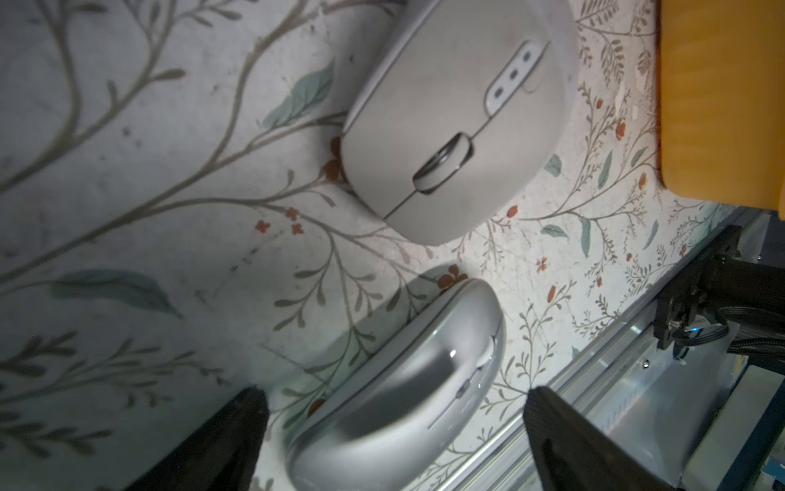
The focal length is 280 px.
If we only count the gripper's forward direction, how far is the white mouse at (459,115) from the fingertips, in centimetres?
1.9
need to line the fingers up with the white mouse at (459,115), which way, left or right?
right
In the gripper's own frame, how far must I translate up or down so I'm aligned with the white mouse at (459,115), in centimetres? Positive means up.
8.4
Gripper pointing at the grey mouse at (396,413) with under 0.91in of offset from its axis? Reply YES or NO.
YES
